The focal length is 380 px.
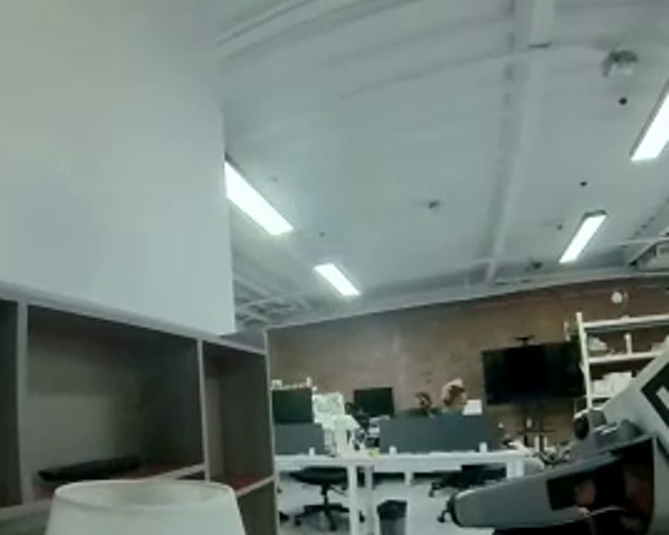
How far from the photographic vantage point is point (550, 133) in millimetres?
2833

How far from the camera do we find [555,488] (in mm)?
188

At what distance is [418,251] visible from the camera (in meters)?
4.453

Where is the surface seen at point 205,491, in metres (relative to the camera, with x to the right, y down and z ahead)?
(-0.106, 0.190, 0.272)

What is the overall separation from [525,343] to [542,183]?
7.287ft

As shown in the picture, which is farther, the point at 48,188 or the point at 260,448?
the point at 260,448

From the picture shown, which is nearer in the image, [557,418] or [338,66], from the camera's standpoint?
[338,66]

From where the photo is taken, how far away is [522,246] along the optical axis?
14.943 ft

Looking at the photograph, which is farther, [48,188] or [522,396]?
[522,396]

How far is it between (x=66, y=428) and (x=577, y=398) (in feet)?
17.620

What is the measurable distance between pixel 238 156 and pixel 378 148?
994 mm

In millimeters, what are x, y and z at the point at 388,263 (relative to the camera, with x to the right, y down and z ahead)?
(635, -51, 4683)

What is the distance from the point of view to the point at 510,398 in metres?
4.520

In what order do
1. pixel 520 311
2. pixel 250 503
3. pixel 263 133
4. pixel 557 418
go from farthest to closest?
pixel 520 311 > pixel 557 418 > pixel 263 133 > pixel 250 503

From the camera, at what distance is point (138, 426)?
0.541m

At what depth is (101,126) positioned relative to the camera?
2.140ft

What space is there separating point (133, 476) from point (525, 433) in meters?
5.026

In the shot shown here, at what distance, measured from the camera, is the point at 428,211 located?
372.2 cm

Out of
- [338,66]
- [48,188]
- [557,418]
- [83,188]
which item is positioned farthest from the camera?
[557,418]

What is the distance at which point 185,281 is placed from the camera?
79.6 cm

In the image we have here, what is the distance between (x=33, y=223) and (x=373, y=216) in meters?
3.353

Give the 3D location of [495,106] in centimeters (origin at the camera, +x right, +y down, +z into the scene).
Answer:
(108.5, -109.9, 260.5)

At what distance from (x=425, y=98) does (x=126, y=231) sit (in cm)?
231.5
